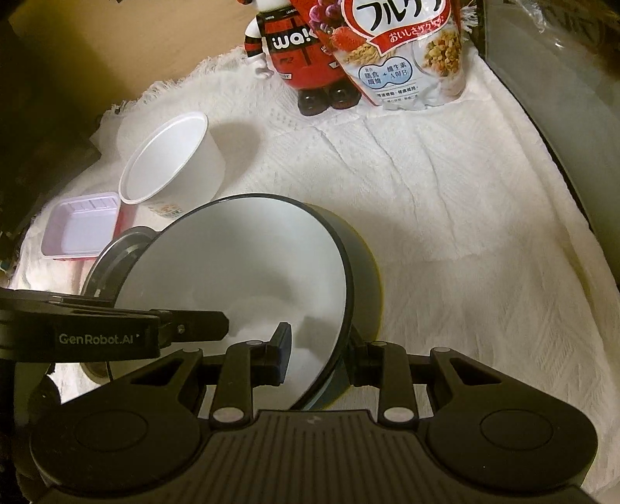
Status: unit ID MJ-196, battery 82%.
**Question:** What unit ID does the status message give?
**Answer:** The unit ID is MJ-196.

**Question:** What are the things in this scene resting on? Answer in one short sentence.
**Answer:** They are resting on a white, textured cloth.

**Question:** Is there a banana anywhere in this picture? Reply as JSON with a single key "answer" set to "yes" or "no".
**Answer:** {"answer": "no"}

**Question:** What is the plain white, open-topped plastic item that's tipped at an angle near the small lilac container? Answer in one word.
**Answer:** Cup

**Question:** quick q: the spot at pixel x=284, y=35 under 50 cm from the cam? Yes or no?
**Answer:** yes

**Question:** depth from camera for the dark-rimmed bowl at x=240, y=264
Measure in centimeters. Digits only.
**Answer:** 16.7

**Question:** How far is the cereal bag at x=403, y=50 from me, looking through this camera, in centimeters? Digits only.
**Answer:** 23.7

